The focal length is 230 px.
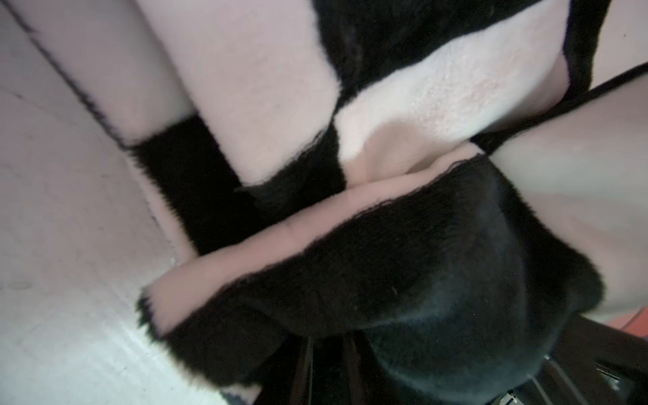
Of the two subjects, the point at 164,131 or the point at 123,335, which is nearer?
the point at 164,131

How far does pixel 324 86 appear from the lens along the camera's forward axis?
0.208ft

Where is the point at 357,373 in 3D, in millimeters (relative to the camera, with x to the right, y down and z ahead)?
(9, 46, 63)

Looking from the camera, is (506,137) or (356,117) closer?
(356,117)

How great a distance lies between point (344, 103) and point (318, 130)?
1.2cm

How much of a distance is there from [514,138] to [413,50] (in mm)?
59

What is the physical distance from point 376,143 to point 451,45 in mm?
38

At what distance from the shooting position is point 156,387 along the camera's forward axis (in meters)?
0.102

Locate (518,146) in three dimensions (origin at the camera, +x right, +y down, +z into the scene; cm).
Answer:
(8.0, -2.0, 9.3)

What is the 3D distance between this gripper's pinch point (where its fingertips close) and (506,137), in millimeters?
107

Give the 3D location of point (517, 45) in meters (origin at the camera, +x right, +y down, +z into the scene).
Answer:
(0.069, -0.051, 0.080)

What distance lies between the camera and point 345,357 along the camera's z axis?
2.83 inches

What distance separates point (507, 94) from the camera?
0.086 metres

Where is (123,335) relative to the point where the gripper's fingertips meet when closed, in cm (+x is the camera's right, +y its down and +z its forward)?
(-7.9, 0.0, -0.6)

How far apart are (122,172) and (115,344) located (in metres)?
0.066

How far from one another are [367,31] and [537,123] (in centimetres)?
8.3

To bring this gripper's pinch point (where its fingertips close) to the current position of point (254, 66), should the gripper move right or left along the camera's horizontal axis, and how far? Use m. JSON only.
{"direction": "left", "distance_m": 0.017}

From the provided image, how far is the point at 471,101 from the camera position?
0.083 m

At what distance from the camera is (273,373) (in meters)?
0.064

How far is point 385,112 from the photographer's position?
0.079 meters

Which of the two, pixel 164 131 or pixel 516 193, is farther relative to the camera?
pixel 516 193

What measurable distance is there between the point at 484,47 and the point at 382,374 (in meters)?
0.104

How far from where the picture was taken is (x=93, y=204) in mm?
72

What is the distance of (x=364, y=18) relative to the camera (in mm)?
63
